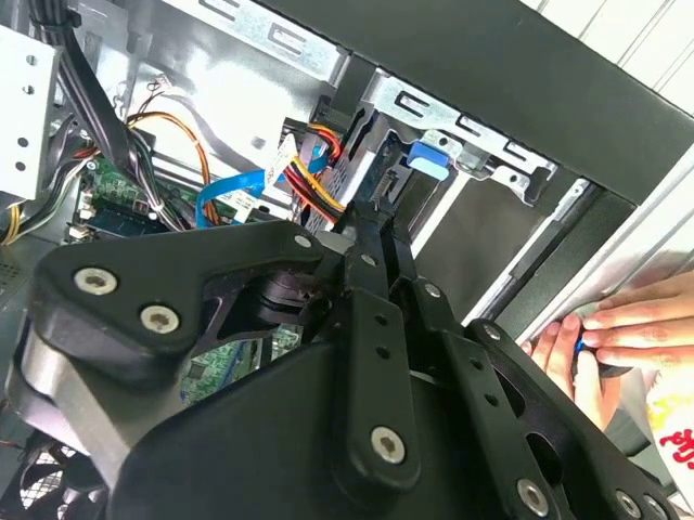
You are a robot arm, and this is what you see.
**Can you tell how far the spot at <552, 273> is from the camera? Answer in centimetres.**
I'd estimate 18.9 cm.

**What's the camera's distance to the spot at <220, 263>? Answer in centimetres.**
The camera is 8.8 cm from the spot at <220, 263>.

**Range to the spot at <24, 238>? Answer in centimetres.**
It's 33.5 cm away.

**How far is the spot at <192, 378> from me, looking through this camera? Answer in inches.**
Somewhere near 16.9 in.

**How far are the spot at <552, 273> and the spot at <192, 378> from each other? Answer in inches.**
14.2 in or so.

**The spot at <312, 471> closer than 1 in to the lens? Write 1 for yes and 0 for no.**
0

